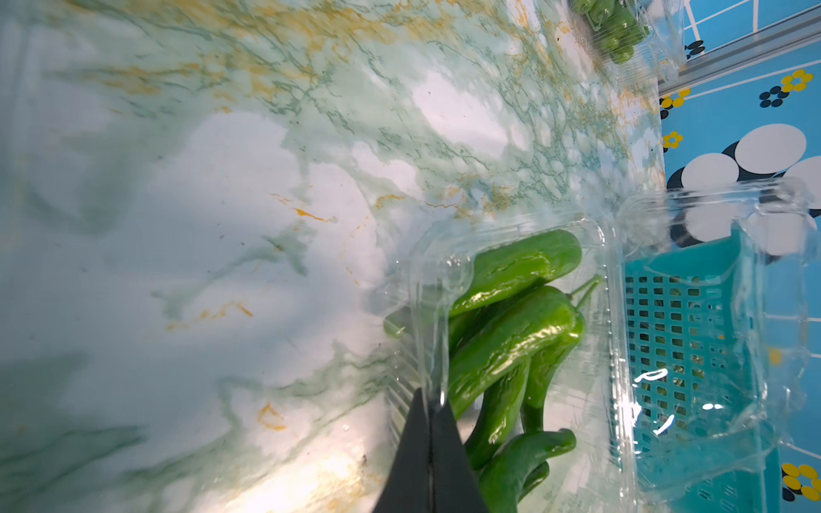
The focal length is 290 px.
Is the gripper going to be short of the teal basket at pixel (674, 335) even after moving 5.5 centimeters in the direction it points? Yes or no?
Answer: yes
Looking at the gripper, is the teal basket at pixel (674, 335) off to its left or its right? Tell me briefly.
Answer: Right, no doubt.
Report the horizontal and vertical correction that brings the gripper in line with the curved pepper at pixel (543, 257). Tell me briefly.
Answer: You'd go 5.8 centimeters to the right and 1.8 centimeters up.
